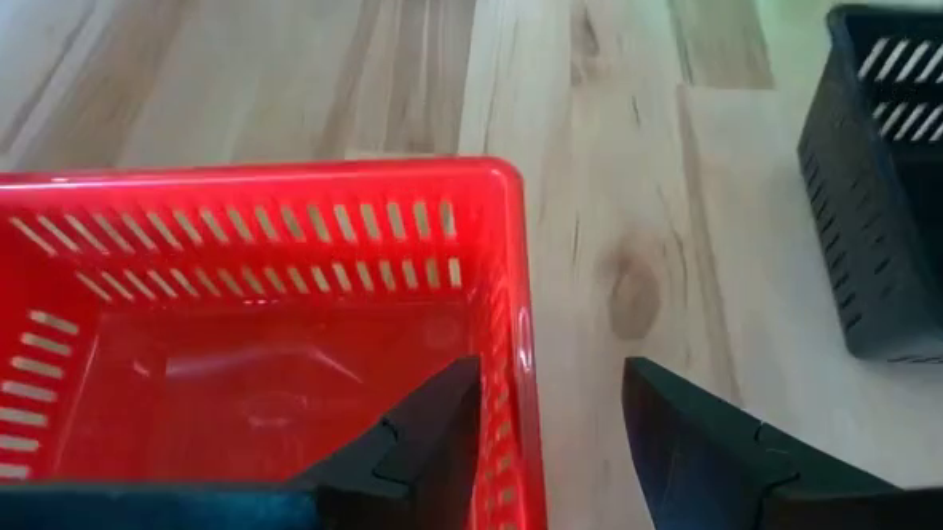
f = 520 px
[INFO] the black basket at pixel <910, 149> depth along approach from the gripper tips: 4.5 inches
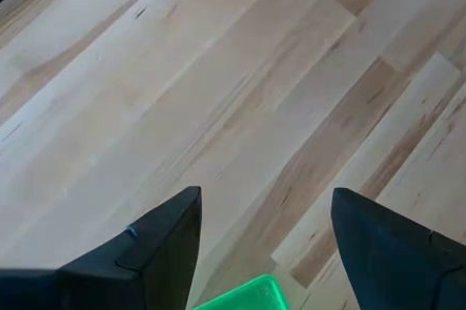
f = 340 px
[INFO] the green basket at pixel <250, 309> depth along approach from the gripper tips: 5.5 inches
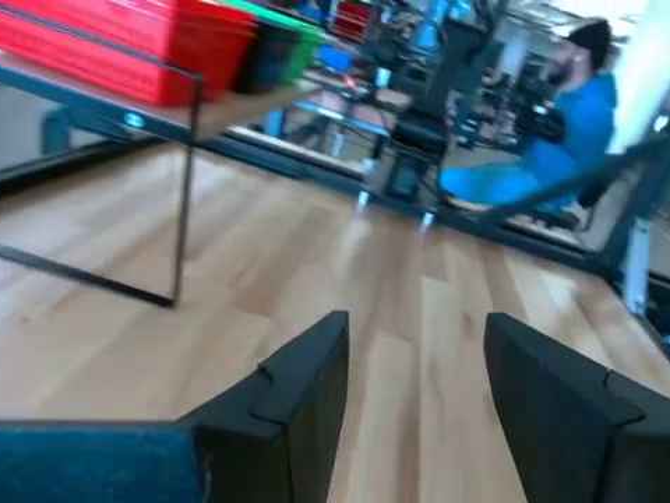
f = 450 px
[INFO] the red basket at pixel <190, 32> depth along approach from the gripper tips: 9.1 inches
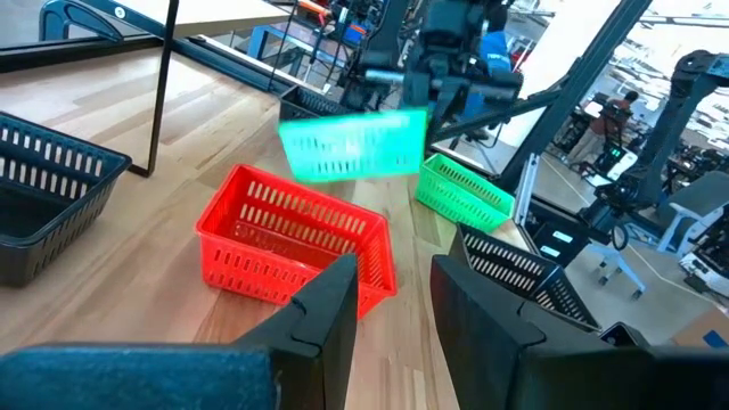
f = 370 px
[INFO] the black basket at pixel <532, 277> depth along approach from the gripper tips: 12.8 inches
